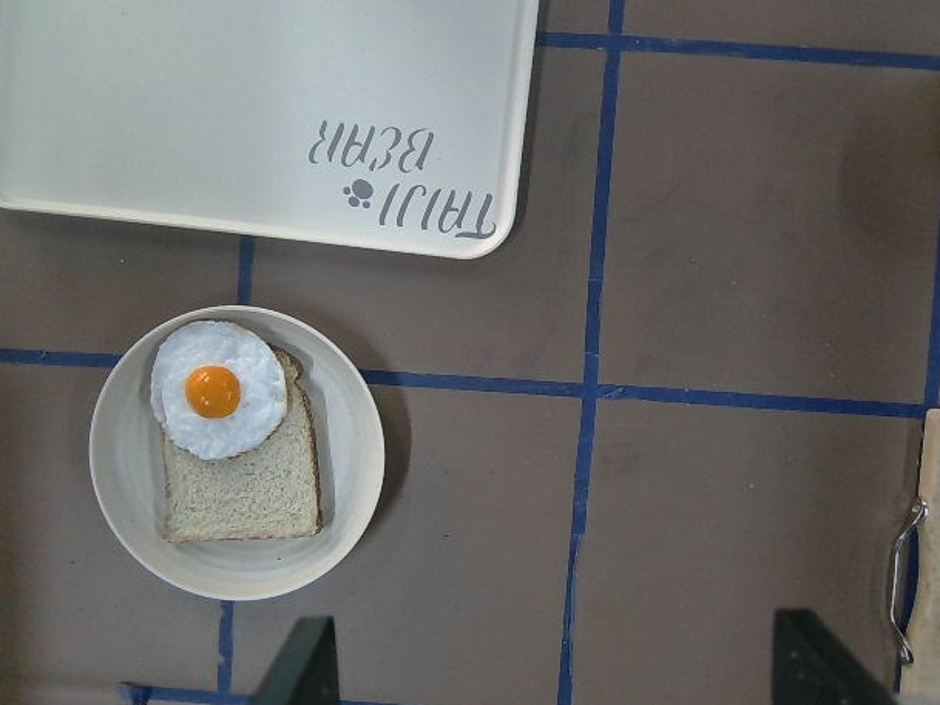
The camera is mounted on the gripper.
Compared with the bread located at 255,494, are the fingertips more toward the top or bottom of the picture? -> bottom
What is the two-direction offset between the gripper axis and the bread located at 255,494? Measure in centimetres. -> 17.7 centimetres left, 6.2 centimetres down
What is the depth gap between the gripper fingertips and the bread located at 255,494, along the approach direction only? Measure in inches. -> 12.6 inches
